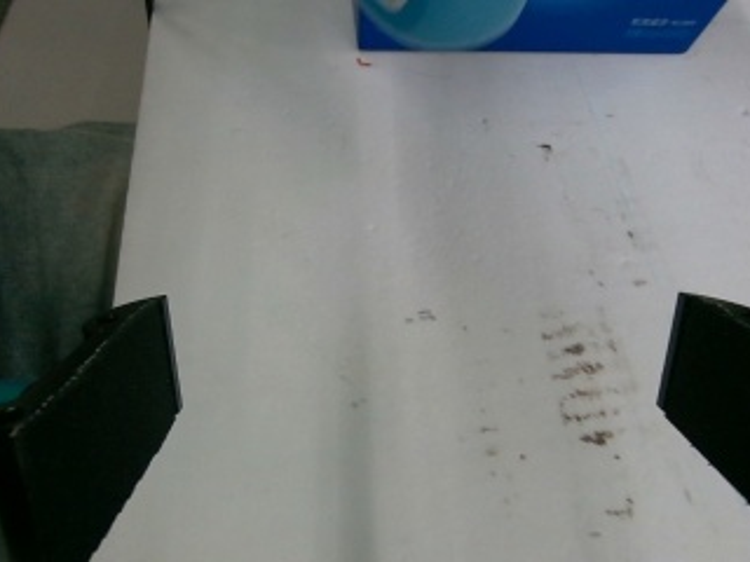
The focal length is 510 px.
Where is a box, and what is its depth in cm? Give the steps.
Position in the image: (584, 26)
Edges: (357, 26), (704, 26)
Apparent span = 704 - 357 = 347 px
Real span: about 24.2 cm
Distance from the camera = focal length * real span / apparent span = 510 * 24.2 / 347 = 35.6 cm
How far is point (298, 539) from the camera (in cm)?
22.2
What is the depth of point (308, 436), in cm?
24.2
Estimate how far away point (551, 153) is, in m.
0.326
